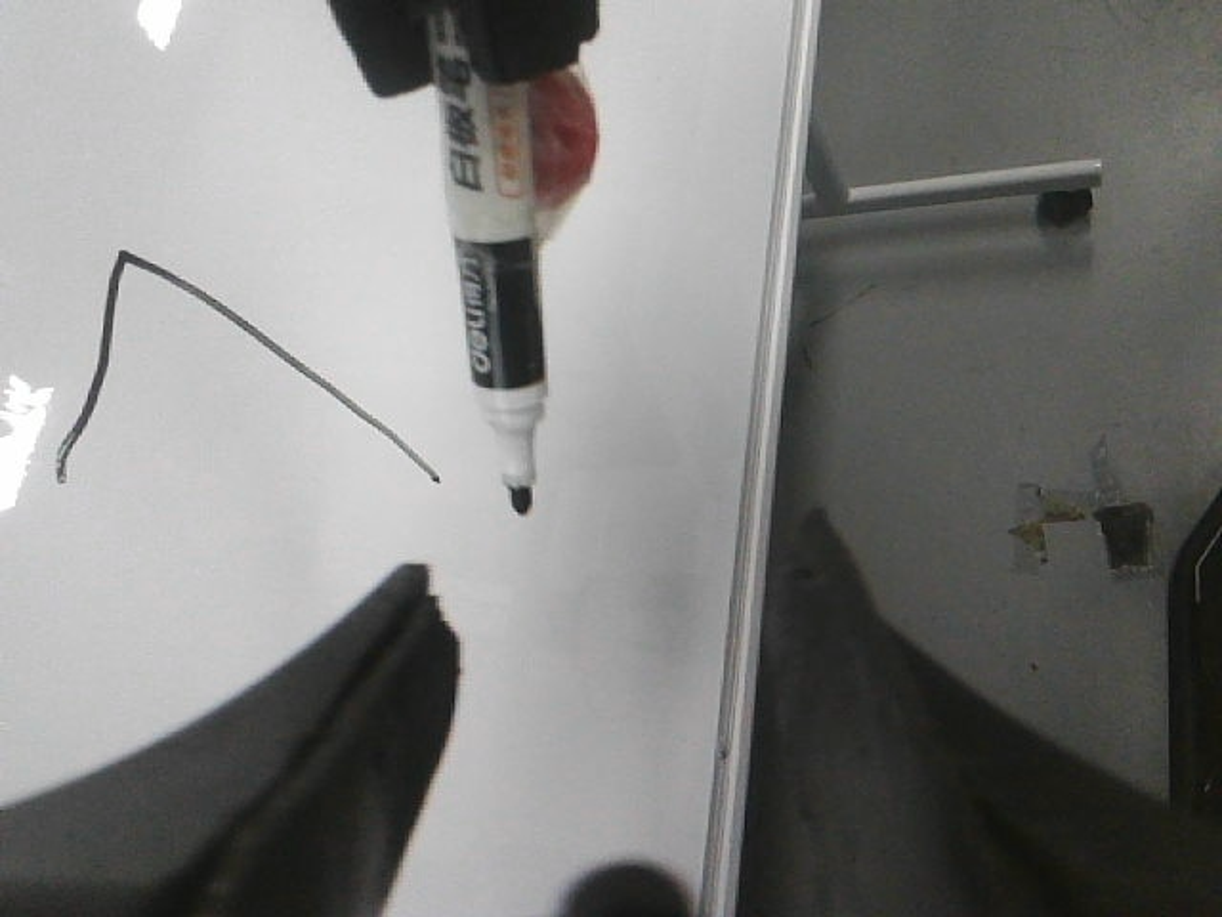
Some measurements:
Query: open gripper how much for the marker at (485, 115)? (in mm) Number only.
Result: 14
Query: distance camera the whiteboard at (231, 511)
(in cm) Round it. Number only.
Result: 33
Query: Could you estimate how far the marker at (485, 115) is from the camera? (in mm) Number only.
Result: 157
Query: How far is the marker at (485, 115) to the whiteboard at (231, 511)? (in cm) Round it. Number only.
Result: 22
